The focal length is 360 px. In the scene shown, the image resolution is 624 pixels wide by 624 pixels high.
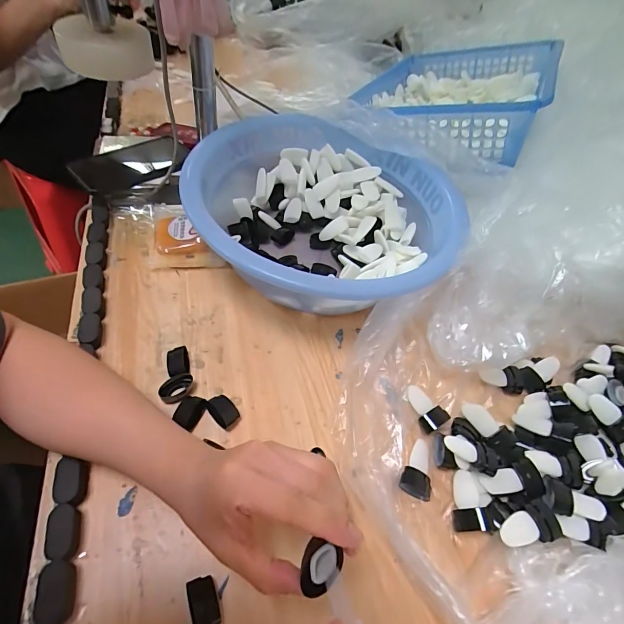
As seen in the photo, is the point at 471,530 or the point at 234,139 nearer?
the point at 471,530

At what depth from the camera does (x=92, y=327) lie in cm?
39.2

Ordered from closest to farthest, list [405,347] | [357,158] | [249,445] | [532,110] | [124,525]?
1. [249,445]
2. [124,525]
3. [405,347]
4. [532,110]
5. [357,158]

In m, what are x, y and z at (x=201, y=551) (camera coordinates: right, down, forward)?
(-0.088, 0.192, 0.292)

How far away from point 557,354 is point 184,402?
1.444ft

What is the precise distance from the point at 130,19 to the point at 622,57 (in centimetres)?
87.5

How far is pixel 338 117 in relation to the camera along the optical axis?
54.8 centimetres

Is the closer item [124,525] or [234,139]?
[124,525]

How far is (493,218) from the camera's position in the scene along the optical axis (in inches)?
15.71

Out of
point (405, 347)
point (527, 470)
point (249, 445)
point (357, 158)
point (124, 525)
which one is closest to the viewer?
point (249, 445)

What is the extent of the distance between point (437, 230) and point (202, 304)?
0.319 meters

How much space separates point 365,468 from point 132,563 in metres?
0.204

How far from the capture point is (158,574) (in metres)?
0.282

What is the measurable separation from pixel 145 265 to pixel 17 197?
1.228 metres

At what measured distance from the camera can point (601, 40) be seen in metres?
0.697

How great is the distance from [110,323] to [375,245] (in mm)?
351

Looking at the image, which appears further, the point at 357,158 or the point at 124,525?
the point at 357,158

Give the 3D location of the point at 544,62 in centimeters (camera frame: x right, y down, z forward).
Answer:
(49.3, -52.9, 77.3)

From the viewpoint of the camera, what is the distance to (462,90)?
0.781 m

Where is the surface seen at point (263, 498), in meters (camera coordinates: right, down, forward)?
(-0.027, 0.107, 0.208)

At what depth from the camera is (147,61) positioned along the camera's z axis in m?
0.431

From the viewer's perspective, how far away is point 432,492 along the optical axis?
34.2 cm

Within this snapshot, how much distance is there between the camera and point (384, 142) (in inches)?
22.15
